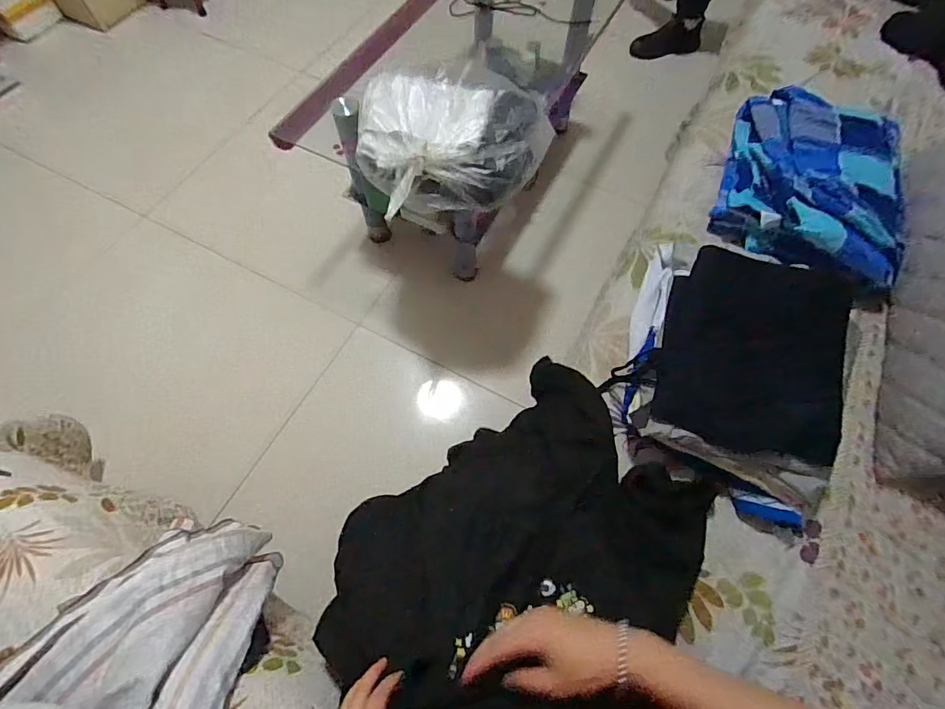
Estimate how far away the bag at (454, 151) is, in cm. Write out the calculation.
Endpoints: (357, 140), (552, 140)
Physical size ≈ 38.9 cm
Size in the image = 552 − 357 = 195 px
Focal length ≈ 460 px
Depth = focal length × physical size / size in the image = 460 × 38.9 / 195 = 91.8 cm
